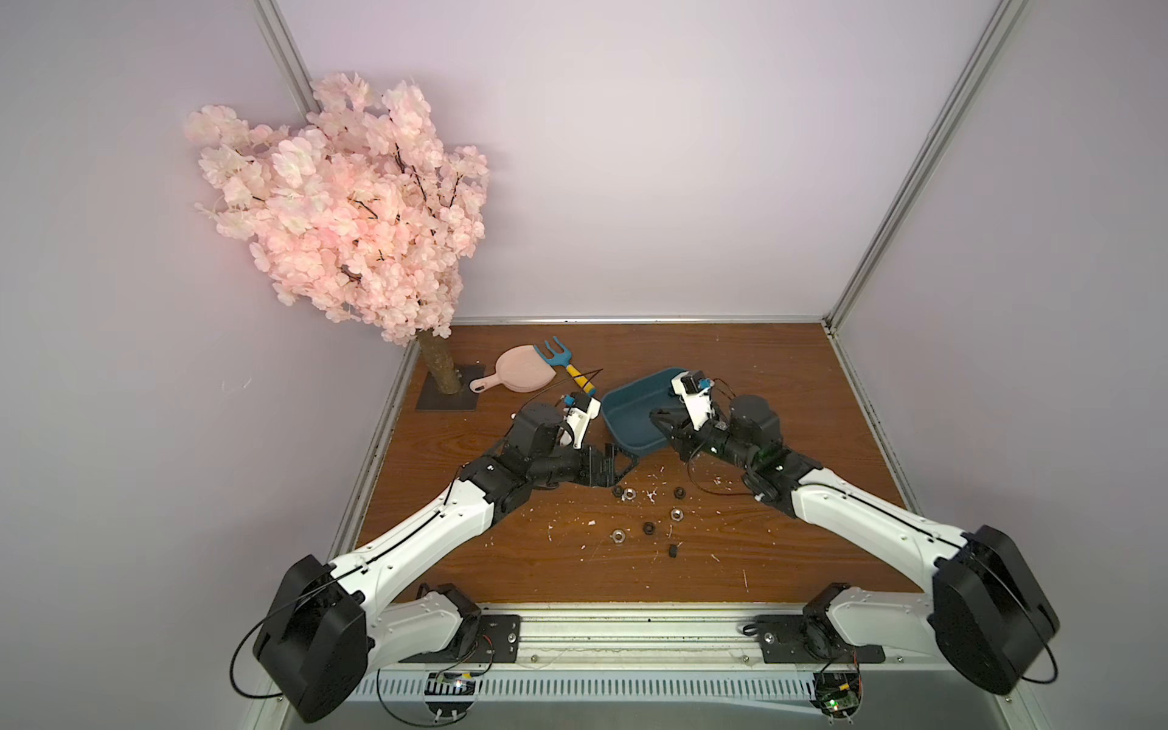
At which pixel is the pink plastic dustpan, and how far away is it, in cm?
(519, 368), 113.5 cm
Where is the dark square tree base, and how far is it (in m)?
(466, 398), 1.073 m
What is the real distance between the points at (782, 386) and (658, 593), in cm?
57.5
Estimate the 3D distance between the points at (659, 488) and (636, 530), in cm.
10.1
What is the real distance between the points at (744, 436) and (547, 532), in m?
0.452
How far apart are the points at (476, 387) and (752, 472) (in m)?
0.679
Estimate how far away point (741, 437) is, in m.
0.641
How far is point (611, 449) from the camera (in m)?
0.682
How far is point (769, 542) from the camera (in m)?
0.850
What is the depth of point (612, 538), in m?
0.851
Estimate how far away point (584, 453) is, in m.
0.693
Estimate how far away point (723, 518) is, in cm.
88.2
